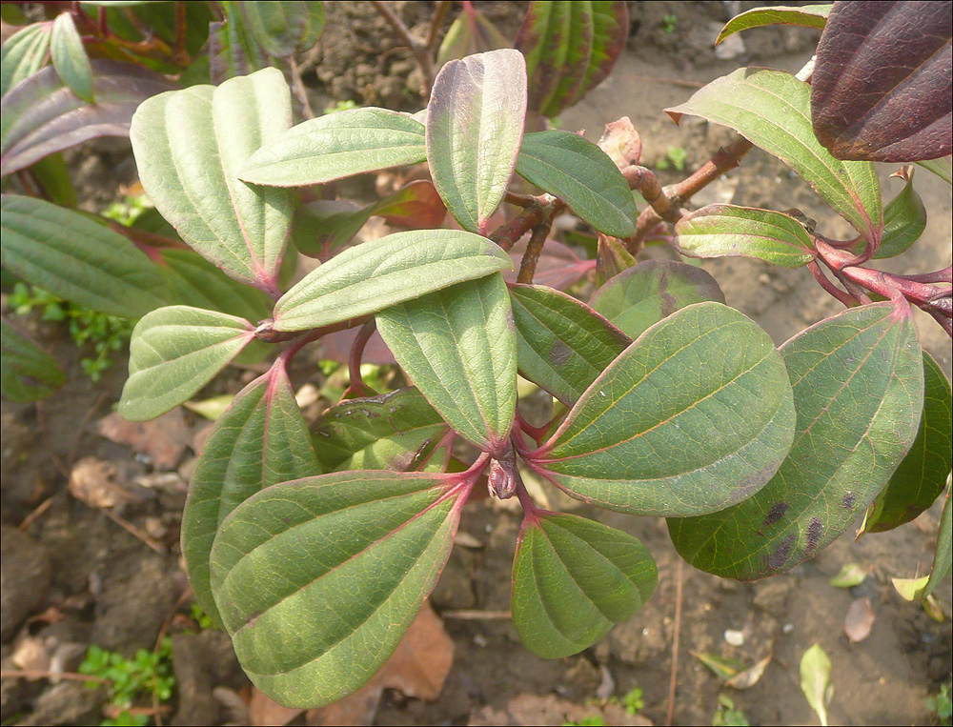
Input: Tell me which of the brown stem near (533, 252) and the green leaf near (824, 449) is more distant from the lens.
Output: I'd go with the brown stem.
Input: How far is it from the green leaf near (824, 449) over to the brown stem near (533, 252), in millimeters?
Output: They're about 117 millimeters apart.
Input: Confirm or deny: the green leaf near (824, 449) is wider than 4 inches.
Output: No
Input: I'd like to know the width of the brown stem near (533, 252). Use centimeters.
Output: The brown stem near (533, 252): about 0.5 centimeters.
